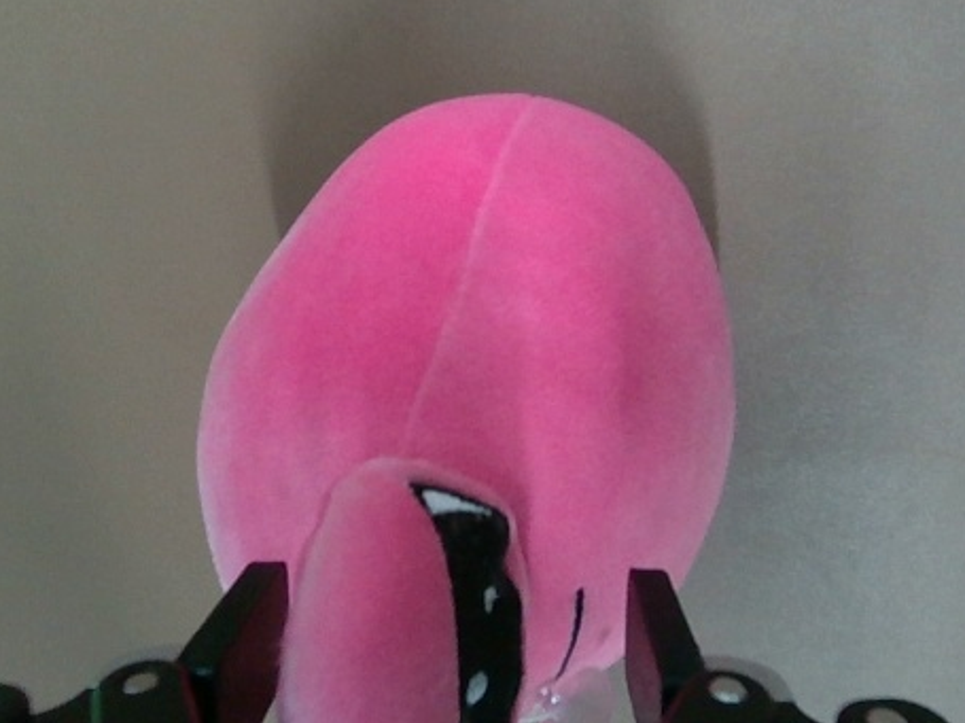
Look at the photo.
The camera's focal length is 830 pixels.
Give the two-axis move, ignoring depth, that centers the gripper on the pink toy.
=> 4 mm to the right / 49 mm up.
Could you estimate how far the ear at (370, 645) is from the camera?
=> 112 mm.
